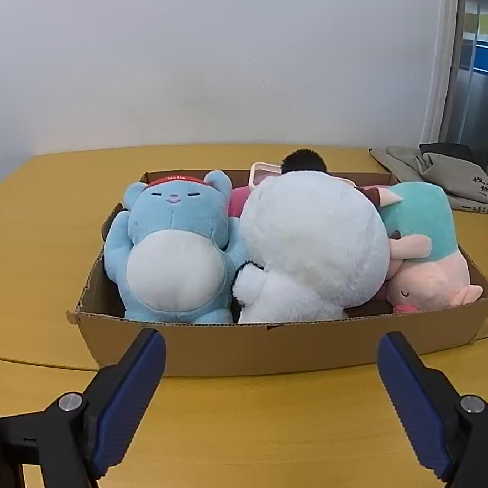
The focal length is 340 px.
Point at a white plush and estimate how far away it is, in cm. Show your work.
Location: (316, 240)
Edges: (307, 171), (312, 320)
Span in pixels = √((312 − 307)² + (320 − 171)²) = 149 px
Physical span ≈ 14.1 cm
Depth = focal length × physical span / span in pixels = 340 × 14.1 / 149 = 32.2 cm
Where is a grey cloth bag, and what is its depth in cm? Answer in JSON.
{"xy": [469, 190], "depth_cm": 73.4}
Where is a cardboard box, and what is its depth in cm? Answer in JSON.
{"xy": [199, 350], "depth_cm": 29.4}
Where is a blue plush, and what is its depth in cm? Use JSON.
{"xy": [174, 253], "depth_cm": 32.6}
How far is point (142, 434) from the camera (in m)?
0.262
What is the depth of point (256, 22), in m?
0.816
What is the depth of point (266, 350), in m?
0.303
